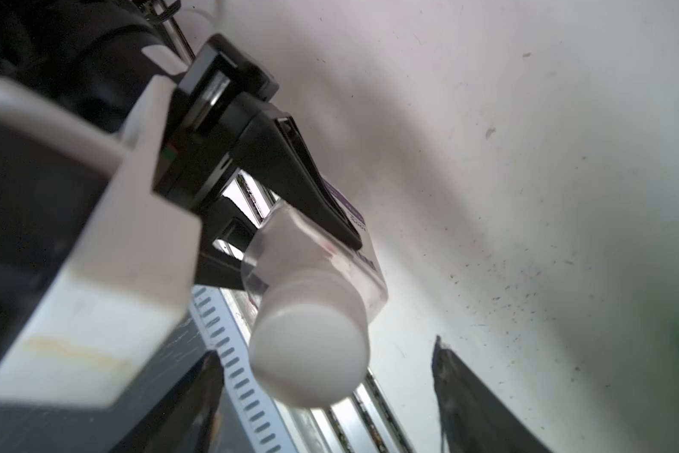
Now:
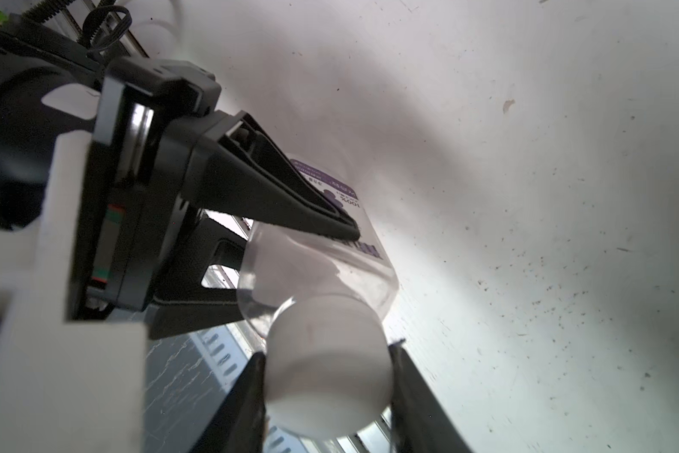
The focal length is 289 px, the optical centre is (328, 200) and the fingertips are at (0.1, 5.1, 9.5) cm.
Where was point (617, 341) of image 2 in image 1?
[557, 338]
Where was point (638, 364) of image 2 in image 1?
[571, 359]
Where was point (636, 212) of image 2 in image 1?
[580, 233]
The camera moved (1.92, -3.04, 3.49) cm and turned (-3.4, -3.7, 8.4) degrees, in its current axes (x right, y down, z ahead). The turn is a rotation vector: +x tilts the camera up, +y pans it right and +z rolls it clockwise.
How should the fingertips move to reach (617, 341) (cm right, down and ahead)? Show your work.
Same point in image 1: (557, 338)
Lens distortion: small
Corrected for the turn = (557, 338) rotated by (3.4, 3.7, -8.4) degrees = (601, 288)
Shift in y = 288 − 341 = -53 px
Pixels from centre = 288 − 200 = 88 px
Depth = (focal length × move down − pixels from centre × move ahead) ÷ shift = (289 × (-3.04) − 88 × 3.49) ÷ (-53) = (-878.56 − 307.12) ÷ (-53) = -1185.68 ÷ (-53) = 22.4 cm
Right of the camera ≈ 22.5 cm
Down from the camera ≈ 10.3 cm
From the fingertips = (right, down, depth) − fingertips = (22.5, 10.3, 22.4) − (0.1, 5.1, 9.5) = (22.4, 5.2, 12.9) cm
Between the fingers? no
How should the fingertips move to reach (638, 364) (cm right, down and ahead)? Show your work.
Same point in image 1: (571, 359)
Lens distortion: small
Corrected for the turn = (571, 359) rotated by (3.4, 3.7, -8.4) degrees = (618, 307)
Shift in y = 307 − 364 = -57 px
Pixels from centre = 307 − 200 = 107 px
Depth = (focal length × move down − pixels from centre × move ahead) ÷ shift = (289 × (-3.04) − 107 × 3.49) ÷ (-57) = (-878.56 − 373.43) ÷ (-57) = -1251.99 ÷ (-57) = 22.0 cm
Right of the camera ≈ 23.7 cm
Down from the camera ≈ 11.8 cm
From the fingertips = (right, down, depth) − fingertips = (23.7, 11.8, 22.0) − (0.1, 5.1, 9.5) = (23.6, 6.7, 12.5) cm
Between the fingers? no
